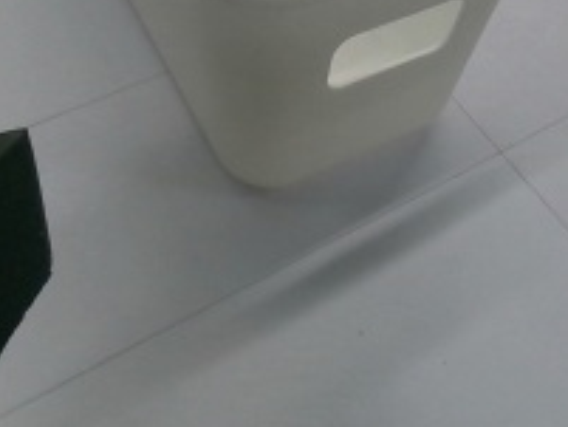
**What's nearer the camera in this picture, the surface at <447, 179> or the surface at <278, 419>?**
The surface at <278, 419>.

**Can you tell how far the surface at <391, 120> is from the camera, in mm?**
199 mm.

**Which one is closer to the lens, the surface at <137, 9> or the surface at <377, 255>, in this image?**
The surface at <377, 255>.

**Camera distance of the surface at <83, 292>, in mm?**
192 mm.

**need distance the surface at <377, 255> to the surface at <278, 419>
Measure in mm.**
61 mm.

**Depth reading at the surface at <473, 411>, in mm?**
177 mm.

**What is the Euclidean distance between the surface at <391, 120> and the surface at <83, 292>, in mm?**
112 mm.

